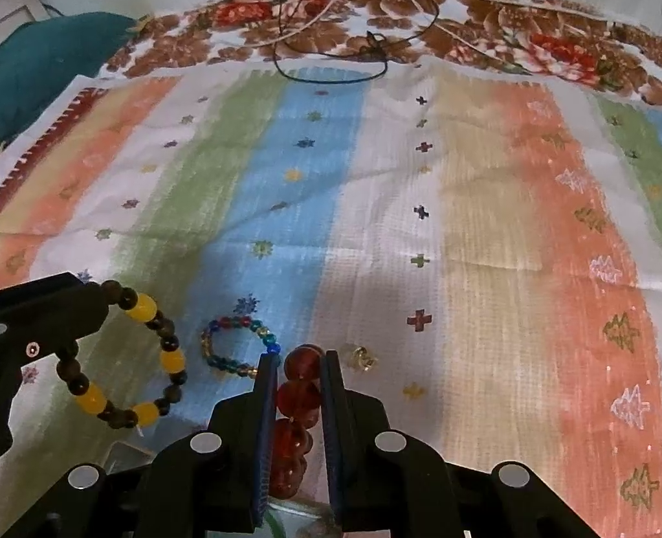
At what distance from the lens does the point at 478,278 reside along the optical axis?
1.048ft

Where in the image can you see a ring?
(151, 367)

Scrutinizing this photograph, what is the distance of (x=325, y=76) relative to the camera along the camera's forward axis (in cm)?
57.2

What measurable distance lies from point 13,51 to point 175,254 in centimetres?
81.1

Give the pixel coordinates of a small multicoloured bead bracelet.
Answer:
(237,344)

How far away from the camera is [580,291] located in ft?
0.995

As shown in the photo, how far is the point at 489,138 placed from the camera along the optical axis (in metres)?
0.449

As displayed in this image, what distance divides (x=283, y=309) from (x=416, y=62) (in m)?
0.492

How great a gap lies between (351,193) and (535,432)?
27.3 cm

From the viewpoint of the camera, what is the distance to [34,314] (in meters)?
0.097

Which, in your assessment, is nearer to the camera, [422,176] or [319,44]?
[422,176]

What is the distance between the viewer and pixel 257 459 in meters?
0.075

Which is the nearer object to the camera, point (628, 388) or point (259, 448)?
point (259, 448)

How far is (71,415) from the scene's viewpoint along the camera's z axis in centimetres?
25.6

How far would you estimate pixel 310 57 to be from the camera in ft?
2.067

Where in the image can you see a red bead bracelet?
[296, 400]

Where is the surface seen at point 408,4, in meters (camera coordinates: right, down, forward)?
(0.168, -0.544, 0.680)

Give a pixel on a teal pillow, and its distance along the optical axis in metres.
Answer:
(2, 95), 0.533 metres

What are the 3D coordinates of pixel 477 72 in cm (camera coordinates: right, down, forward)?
(24.7, -32.3, 56.9)

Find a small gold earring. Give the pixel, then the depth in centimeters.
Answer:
(361,358), 28.5 centimeters

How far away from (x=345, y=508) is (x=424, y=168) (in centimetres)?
38.1

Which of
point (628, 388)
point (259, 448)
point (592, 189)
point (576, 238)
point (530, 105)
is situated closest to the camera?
point (259, 448)
